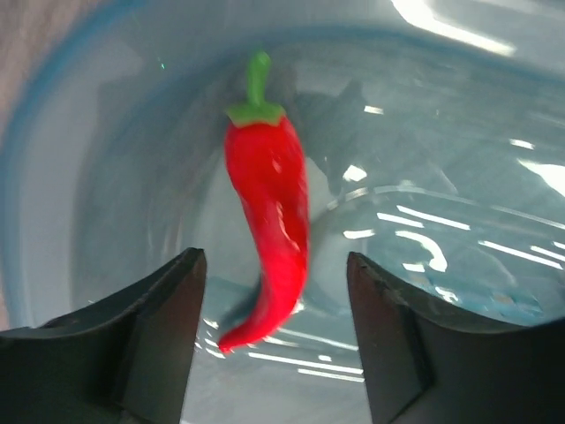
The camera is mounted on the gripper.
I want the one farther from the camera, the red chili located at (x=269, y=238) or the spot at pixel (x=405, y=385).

the red chili located at (x=269, y=238)

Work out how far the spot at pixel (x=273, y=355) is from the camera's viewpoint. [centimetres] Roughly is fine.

24 centimetres

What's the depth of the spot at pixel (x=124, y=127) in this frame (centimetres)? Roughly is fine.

15 centimetres

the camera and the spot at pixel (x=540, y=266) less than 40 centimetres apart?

yes

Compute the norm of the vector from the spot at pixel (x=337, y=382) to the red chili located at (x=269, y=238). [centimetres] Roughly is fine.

18 centimetres

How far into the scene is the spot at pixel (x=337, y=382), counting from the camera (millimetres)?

268 millimetres

